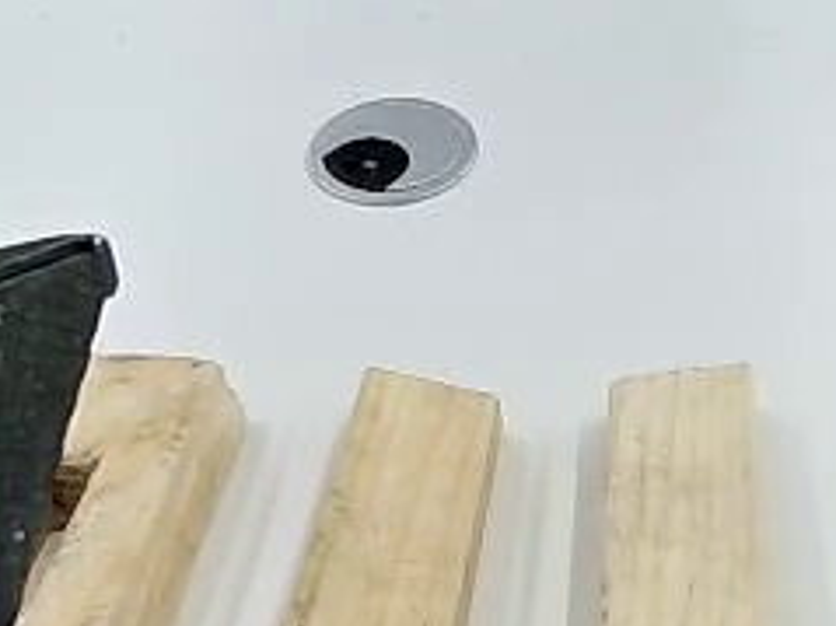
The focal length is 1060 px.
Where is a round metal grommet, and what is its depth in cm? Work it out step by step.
Location: (397, 152)
Edges: (309, 152), (477, 152)
Size in the image = 477 - 309 = 168 px
True size ~ 5.8 cm
Depth = focal length * true size / size in the image = 1060 * 5.8 / 168 = 36.6 cm
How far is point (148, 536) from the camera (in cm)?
22.5
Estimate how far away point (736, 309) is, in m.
0.305
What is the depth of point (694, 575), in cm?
21.4
